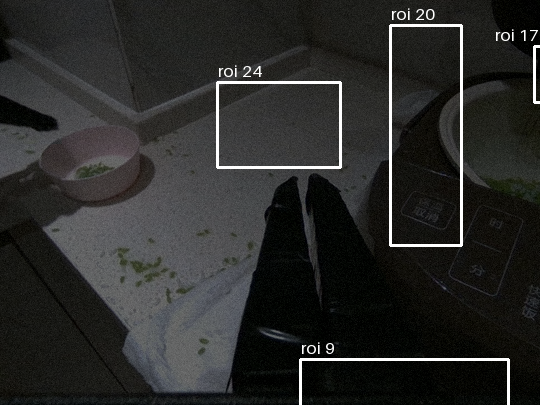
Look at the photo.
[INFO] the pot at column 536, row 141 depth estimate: 37 cm
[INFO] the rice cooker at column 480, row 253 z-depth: 15 cm
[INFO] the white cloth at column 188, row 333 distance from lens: 33 cm
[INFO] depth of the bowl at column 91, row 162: 53 cm
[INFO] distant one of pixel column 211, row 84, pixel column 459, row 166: pixel column 211, row 84
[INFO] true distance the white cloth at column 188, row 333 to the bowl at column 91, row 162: 32 cm
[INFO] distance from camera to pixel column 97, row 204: 46 cm
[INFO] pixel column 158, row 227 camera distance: 43 cm
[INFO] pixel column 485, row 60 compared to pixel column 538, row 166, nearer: pixel column 538, row 166
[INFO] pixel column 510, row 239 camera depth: 15 cm
